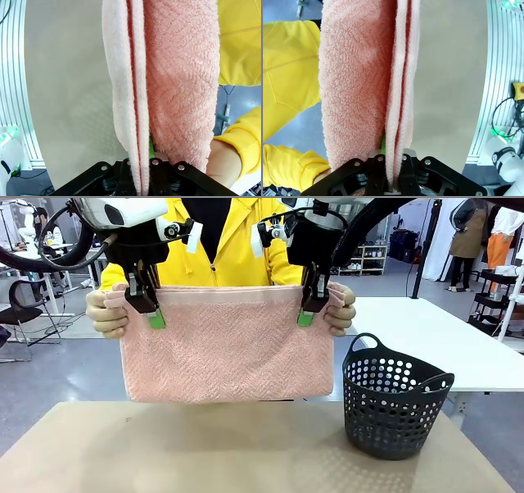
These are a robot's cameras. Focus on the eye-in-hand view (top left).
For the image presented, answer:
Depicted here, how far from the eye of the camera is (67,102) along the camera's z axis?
0.491 meters

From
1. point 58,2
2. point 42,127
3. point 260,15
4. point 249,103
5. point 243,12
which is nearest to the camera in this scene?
point 260,15

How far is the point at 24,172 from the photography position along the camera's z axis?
145.1cm

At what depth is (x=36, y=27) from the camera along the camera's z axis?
0.412m

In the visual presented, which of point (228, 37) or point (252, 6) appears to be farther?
point (228, 37)

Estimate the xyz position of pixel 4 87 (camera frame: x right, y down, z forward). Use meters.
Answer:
(-0.547, -0.049, 0.545)

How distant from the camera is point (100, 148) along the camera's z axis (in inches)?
21.83

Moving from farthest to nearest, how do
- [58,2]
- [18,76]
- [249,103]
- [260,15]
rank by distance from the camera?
[249,103], [18,76], [58,2], [260,15]

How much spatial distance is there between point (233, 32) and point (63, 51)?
0.529 metres

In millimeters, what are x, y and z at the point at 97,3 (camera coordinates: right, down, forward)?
(-107, -297, 438)

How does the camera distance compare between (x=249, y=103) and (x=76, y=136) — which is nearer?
(x=76, y=136)

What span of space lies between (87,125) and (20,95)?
1.114ft

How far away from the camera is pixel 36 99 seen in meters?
0.464

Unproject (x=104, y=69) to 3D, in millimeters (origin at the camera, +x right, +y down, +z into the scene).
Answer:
(-82, -89, 494)

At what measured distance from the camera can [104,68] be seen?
0.493 m

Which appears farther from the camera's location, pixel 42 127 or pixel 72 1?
pixel 42 127

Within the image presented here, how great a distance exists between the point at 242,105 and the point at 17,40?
8.081ft

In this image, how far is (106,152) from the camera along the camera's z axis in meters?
0.563

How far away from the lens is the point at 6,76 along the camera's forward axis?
21.03 inches

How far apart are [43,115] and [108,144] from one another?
0.250 m

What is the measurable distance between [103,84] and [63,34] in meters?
0.207

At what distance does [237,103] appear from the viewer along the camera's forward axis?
182.5 centimetres

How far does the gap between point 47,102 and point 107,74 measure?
0.721ft
